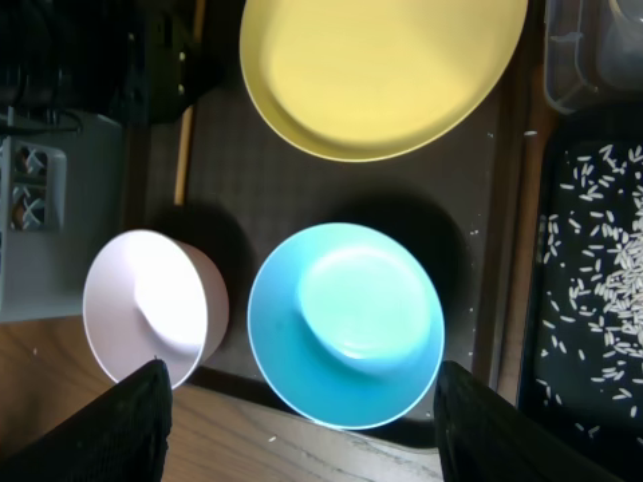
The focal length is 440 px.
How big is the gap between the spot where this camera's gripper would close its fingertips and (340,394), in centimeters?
19.3

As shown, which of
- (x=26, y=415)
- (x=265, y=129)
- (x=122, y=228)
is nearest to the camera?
(x=265, y=129)

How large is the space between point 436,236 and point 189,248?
17.3 centimetres

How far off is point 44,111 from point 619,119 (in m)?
0.317

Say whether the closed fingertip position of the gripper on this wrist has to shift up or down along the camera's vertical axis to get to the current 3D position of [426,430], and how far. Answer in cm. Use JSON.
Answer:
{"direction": "down", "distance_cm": 8.6}

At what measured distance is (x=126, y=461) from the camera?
0.074 m

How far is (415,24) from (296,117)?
0.097 meters

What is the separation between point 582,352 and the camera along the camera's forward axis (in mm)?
252

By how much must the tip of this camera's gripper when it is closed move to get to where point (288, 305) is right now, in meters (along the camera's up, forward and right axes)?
(-0.009, 0.198, -0.017)

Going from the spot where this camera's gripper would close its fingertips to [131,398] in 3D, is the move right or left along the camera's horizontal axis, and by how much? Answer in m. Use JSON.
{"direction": "left", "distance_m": 0.027}

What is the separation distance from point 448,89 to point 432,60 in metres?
0.022

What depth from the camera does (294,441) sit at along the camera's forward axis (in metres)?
0.319

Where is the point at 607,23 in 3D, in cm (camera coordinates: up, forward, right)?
(11.6, 23.7, 15.2)

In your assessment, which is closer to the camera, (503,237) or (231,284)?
(503,237)

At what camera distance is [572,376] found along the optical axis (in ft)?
0.833

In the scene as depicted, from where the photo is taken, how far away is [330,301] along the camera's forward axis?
0.298 m

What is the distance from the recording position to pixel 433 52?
0.276m

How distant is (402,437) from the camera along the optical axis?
286mm

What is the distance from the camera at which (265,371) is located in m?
0.267

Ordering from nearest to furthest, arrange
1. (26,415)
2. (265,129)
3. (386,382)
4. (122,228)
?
(386,382), (265,129), (122,228), (26,415)

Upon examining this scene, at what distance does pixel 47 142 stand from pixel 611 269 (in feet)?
1.256

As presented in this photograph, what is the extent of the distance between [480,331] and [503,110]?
0.134 metres

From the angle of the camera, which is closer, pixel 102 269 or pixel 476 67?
pixel 476 67

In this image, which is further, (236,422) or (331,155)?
(236,422)

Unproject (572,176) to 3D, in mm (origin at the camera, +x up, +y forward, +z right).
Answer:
(37, 254, 143)

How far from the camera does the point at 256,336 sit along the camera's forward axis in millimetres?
271

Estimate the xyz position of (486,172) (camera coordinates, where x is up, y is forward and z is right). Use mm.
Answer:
(42, 268, 100)
